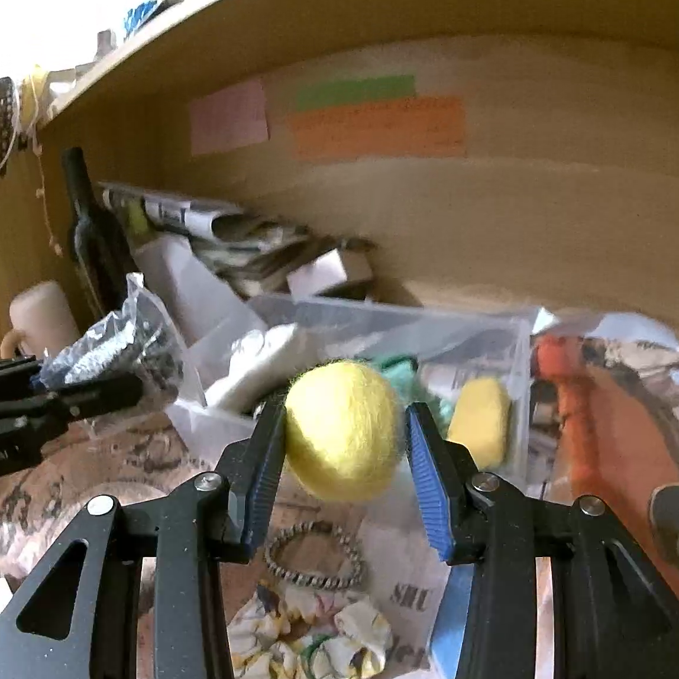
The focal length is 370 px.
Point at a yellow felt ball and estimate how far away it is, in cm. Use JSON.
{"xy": [340, 431], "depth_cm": 10.4}
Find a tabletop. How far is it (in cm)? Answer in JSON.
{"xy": [129, 465], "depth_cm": 26.7}
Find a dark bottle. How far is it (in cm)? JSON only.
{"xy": [90, 241], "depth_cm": 31.6}
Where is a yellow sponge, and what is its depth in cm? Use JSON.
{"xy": [481, 418], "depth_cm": 20.9}
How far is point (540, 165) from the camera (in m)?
0.29
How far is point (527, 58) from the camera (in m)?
0.24
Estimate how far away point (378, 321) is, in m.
0.33
